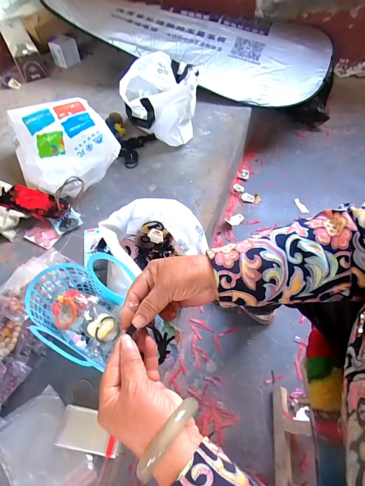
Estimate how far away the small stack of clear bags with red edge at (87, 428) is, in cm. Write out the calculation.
Edges: (57, 430), (120, 444)
Real size ≈ 12.2 cm
Size in pixels = sqrt((120 - 57)^2 + (444 - 430)^2) = 65 px
Focal length ≈ 270 px
Depth = focal length * real size / size in pixels = 270 * 12.2 / 65 = 50.7 cm
